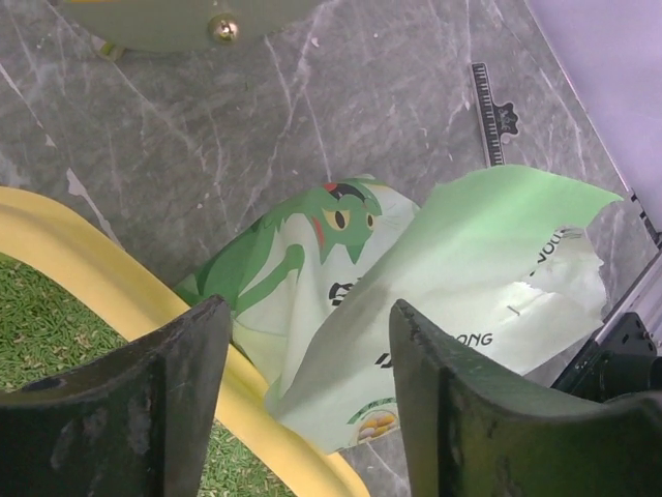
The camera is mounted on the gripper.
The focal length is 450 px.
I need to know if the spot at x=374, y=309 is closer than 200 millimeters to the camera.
Yes.

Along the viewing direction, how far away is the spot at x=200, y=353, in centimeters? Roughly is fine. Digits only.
11

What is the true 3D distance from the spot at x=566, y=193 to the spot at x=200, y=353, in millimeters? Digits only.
137

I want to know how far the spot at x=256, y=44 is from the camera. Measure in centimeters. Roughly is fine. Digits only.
42

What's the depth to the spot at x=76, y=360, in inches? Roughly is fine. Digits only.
12

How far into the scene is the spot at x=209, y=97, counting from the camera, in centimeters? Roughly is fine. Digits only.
39

